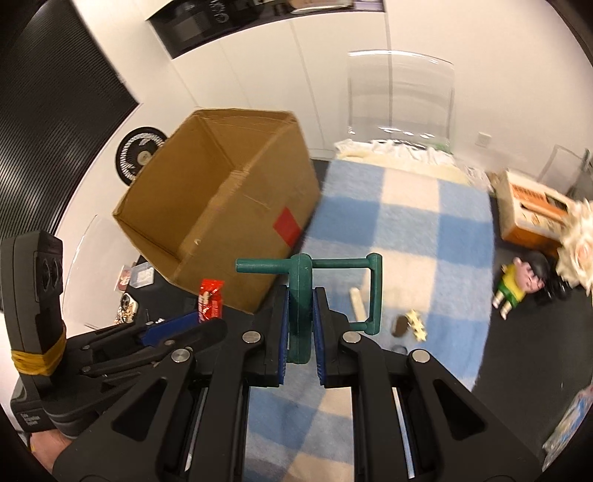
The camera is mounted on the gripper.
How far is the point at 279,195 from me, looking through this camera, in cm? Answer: 34.0
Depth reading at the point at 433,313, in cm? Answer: 32.3
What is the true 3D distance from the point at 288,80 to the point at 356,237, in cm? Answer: 103.4
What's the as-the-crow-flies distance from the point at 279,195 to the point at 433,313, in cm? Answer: 32.4
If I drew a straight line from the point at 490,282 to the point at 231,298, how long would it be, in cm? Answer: 46.4
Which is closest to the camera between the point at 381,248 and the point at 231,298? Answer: point at 231,298
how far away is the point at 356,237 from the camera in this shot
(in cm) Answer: 42.3
